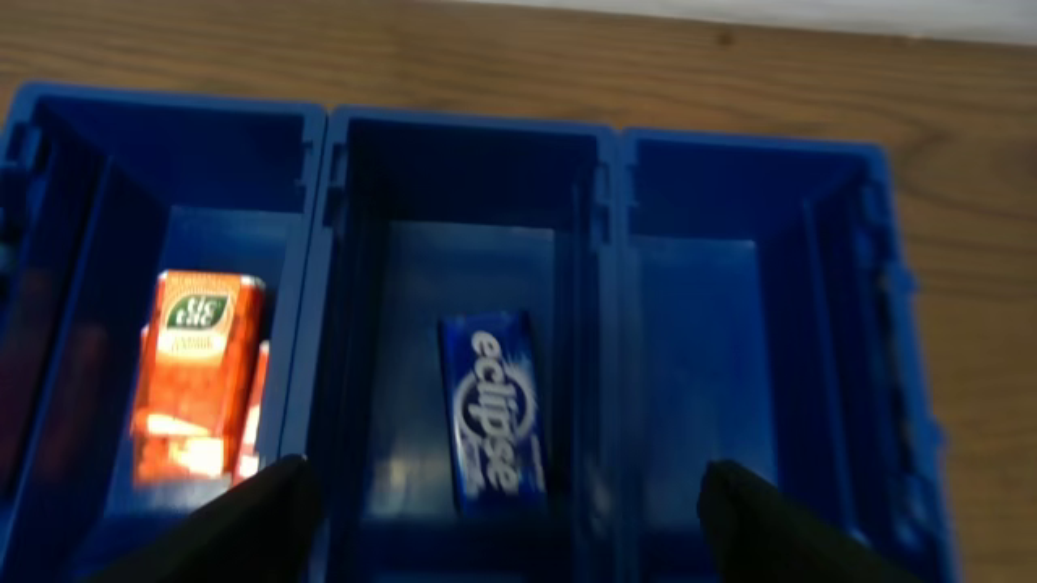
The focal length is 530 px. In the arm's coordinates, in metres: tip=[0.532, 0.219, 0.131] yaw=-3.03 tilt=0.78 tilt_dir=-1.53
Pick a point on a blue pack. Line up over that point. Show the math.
Blue pack: pixel (491, 407)
Going straight down, the gripper lands at: (497, 454)
Gap right in the image ≈ -0.003 m
Gap up in the image ≈ 0.018 m
Image right, in the arm's axes = (cos(yaw), sin(yaw)) = (cos(-3.03), sin(-3.03)) = (-0.994, -0.111)
Image up, in the arm's axes = (-sin(yaw), cos(yaw)) = (0.111, -0.994)
Move = gap right * image right + gap up * image up = -0.003 * (-0.994, -0.111) + 0.018 * (0.111, -0.994) = (0.005, -0.018) m
Goal = tip + move = (0.532, 0.219) + (0.005, -0.018) = (0.537, 0.201) m
Distance to move = sqrt(0.005^2 + (-0.018)^2) = 0.019 m
Lined up already (within 0.02 m)? 0.019 < 0.02, so yes
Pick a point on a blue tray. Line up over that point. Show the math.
Blue tray: pixel (470, 128)
Going straight down, the gripper lands at: (497, 454)
Gap right in the image ≈ -0.015 m
Gap up in the image ≈ 0.108 m
Image right, in the arm's axes = (cos(yaw), sin(yaw)) = (cos(-3.03), sin(-3.03)) = (-0.994, -0.111)
Image up, in the arm's axes = (-sin(yaw), cos(yaw)) = (0.111, -0.994)
Move = gap right * image right + gap up * image up = -0.015 * (-0.994, -0.111) + 0.108 * (0.111, -0.994) = (0.027, -0.106) m
Goal = tip + move = (0.532, 0.219) + (0.027, -0.106) = (0.559, 0.113) m
Distance to move = sqrt(0.027^2 + (-0.106)^2) = 0.109 m
Lined up already (within 0.02 m)? 0.109 >= 0.02, so no
